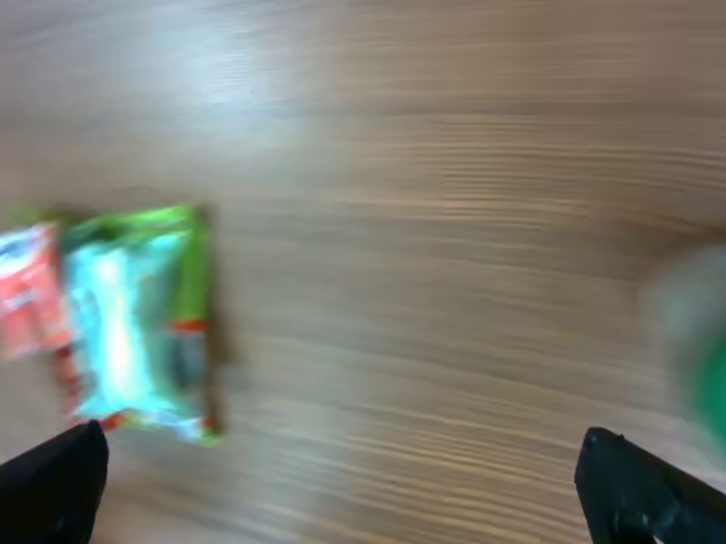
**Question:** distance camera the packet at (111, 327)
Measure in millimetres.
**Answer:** From the lens, the packet at (111, 327) is about 287 millimetres away.

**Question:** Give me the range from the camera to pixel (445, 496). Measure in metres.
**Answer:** The depth of pixel (445, 496) is 0.306 metres.

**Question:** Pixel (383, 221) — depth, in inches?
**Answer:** The distance between the lens and pixel (383, 221) is 10.3 inches.

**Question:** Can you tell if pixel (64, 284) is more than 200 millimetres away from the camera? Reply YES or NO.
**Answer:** YES

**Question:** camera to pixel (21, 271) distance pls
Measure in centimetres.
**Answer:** From where the picture was taken, pixel (21, 271) is about 28.3 centimetres away.

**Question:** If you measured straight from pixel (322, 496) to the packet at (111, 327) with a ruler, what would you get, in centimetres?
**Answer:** Going straight from pixel (322, 496) to the packet at (111, 327) covers 18.2 centimetres.

